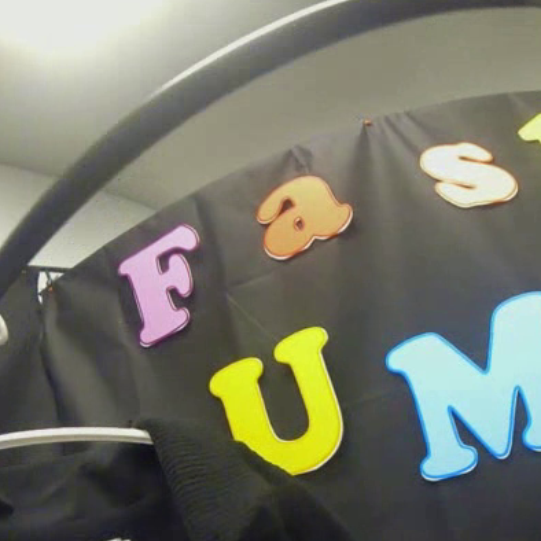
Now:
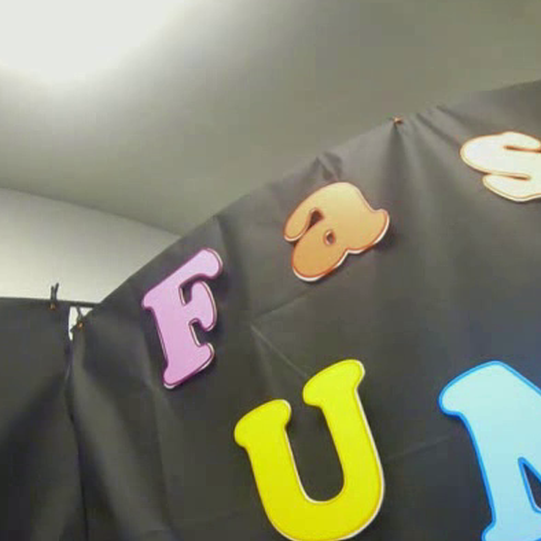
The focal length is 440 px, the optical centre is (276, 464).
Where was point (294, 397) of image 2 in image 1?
[265, 356]
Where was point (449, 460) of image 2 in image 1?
[394, 408]
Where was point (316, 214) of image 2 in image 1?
[287, 202]
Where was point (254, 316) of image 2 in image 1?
[228, 286]
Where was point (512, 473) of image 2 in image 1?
[443, 418]
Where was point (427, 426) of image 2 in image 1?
[377, 381]
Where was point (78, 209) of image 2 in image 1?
[32, 172]
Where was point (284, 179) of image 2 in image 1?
[260, 166]
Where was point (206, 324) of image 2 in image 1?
[183, 291]
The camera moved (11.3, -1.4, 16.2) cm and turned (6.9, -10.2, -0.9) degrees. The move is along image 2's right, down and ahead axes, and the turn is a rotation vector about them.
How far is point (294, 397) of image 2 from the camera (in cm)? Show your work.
In image 1: (265, 356)
Lens distortion: too large to triangulate
Estimated depth ≈ 77.9 cm
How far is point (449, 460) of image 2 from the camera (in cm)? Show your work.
In image 1: (394, 408)
Lens distortion: too large to triangulate
Estimated depth ≈ 58.8 cm
